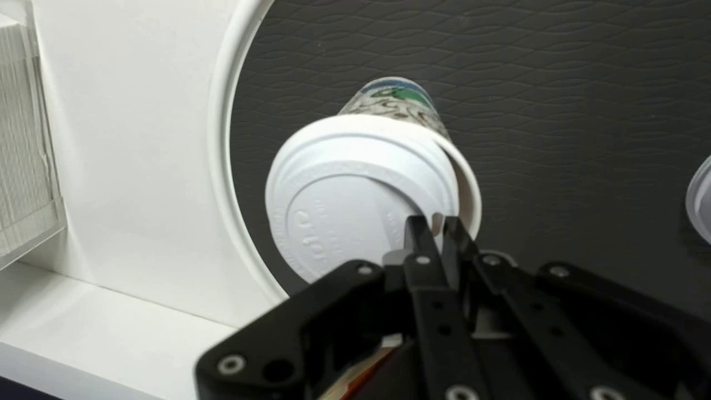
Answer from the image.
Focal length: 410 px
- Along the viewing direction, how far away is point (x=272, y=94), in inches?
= 11.7
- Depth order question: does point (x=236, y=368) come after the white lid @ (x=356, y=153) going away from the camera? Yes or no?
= No
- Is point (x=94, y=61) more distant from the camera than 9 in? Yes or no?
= Yes
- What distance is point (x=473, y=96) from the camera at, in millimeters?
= 260
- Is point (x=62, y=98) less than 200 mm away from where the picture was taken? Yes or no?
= No
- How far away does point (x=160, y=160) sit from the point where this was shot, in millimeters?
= 379
